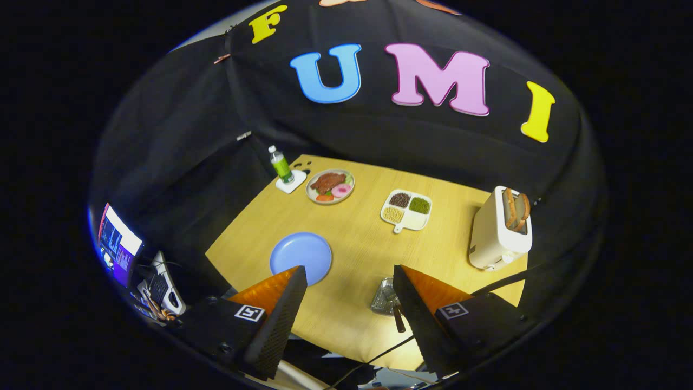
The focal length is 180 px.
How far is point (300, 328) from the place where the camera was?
33.6cm

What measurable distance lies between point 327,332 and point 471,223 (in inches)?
22.43

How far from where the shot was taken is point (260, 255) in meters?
0.53

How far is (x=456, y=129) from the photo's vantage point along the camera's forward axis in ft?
1.70

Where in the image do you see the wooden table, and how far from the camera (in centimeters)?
(358, 244), 51.9 centimeters

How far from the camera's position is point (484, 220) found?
0.38 m

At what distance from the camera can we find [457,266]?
397 mm

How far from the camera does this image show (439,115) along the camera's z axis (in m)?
0.51

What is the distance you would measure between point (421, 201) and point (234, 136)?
3.696 feet

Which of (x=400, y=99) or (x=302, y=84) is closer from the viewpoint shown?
(x=400, y=99)

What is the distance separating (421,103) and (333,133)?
1.444ft

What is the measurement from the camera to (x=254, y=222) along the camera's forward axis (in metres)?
0.65

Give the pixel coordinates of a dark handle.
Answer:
(399, 320)

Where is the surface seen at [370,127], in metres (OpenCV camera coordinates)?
(0.081, -0.360, 0.683)

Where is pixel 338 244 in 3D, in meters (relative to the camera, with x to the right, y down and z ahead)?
(-0.038, 0.148, 0.528)

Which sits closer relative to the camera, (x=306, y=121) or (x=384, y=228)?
(x=384, y=228)

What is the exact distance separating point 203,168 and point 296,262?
2.870 ft

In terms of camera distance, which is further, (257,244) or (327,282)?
(257,244)

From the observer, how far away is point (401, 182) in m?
0.70
